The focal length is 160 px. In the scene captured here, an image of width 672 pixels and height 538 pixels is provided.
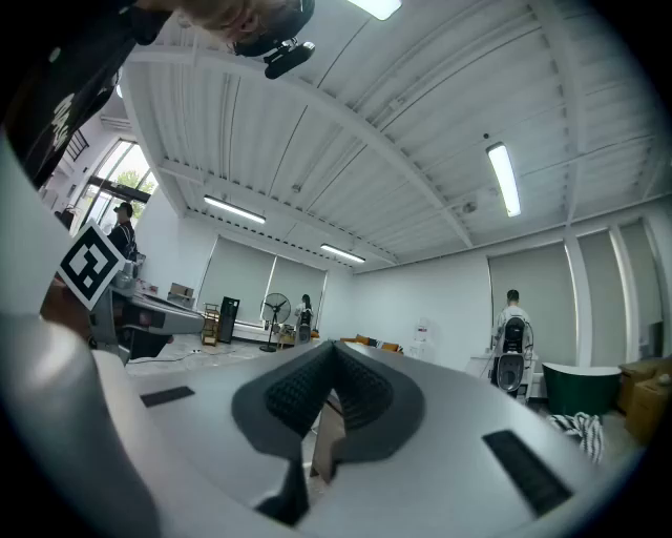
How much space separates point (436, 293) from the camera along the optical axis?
9.761 ft

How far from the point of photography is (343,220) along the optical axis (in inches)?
111.99

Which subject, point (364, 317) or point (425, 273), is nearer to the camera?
point (425, 273)

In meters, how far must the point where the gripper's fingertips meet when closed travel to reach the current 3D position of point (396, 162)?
1.737

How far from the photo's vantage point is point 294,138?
1.403m

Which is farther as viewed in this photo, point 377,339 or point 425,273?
point 377,339

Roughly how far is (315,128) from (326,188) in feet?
2.913

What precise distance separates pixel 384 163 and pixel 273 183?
5.252 ft

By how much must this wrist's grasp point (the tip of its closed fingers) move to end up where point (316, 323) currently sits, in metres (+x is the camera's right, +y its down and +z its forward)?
(-0.626, 1.744, 4.594)

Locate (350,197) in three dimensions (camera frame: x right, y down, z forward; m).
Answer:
(0.195, -1.010, 2.217)

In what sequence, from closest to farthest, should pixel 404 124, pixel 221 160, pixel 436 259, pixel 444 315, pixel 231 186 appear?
1. pixel 404 124
2. pixel 221 160
3. pixel 231 186
4. pixel 444 315
5. pixel 436 259

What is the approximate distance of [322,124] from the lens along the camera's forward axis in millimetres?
1234

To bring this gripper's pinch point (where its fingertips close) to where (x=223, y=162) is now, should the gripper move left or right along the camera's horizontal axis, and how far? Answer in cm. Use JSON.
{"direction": "left", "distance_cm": 162.9}

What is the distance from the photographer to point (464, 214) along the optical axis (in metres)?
1.992

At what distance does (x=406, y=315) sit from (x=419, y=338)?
72.2cm

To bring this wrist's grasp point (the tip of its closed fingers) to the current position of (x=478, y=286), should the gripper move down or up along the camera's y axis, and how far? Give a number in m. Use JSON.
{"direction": "down", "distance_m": 0.334}

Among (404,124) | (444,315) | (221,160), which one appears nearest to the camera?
(404,124)

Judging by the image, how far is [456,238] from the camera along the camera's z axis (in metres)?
2.608

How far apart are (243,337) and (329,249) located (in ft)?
10.019

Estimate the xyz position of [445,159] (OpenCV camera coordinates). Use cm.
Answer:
(116.4, -113.6, 129.9)

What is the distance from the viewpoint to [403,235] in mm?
2963

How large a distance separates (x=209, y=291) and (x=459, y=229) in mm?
5423

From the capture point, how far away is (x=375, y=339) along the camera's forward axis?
152.89 inches

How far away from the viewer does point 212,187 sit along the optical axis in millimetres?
2015

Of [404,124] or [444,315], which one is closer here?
[404,124]

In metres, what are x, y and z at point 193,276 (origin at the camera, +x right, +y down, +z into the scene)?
(-3.534, 0.287, 3.096)

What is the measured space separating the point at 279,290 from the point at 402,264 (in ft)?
11.174
